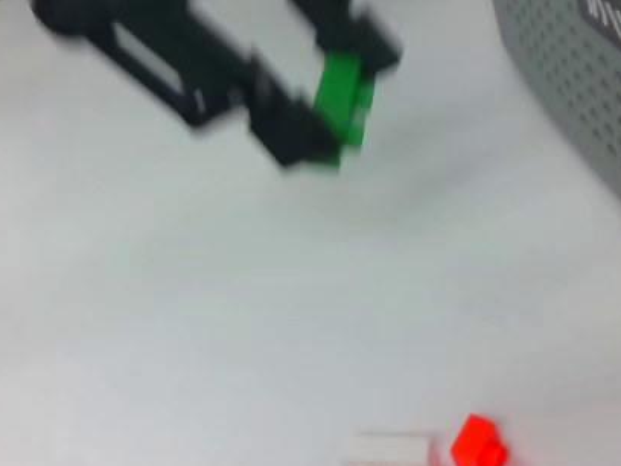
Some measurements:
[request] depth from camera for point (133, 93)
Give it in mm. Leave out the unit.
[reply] 536
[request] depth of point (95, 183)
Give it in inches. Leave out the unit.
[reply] 19.3
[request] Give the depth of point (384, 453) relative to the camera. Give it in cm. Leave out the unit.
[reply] 31.4
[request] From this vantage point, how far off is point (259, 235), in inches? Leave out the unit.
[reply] 16.7
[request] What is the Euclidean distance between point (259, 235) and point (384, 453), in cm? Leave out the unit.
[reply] 14.0
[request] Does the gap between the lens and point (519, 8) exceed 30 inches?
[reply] no
